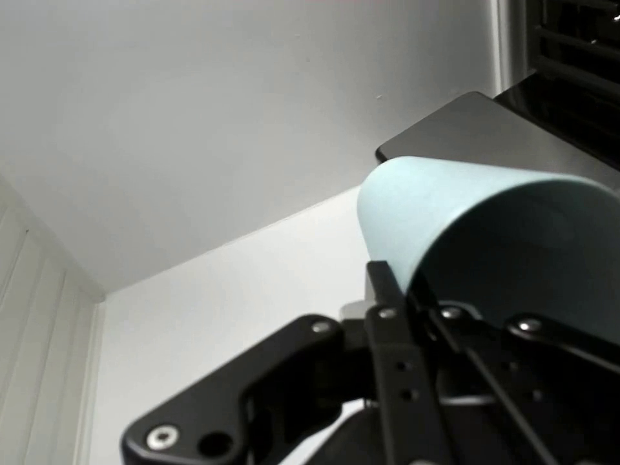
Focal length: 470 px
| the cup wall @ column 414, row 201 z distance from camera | 17cm |
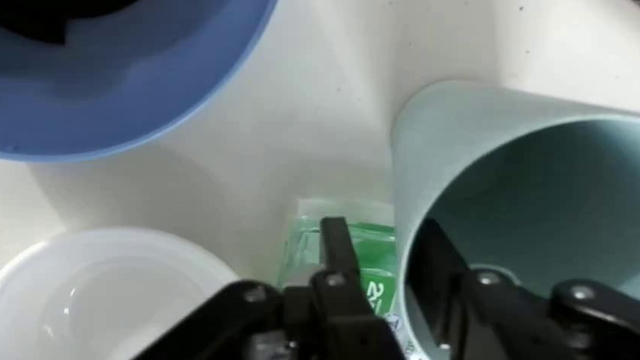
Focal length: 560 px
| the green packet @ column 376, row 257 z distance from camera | 25cm |
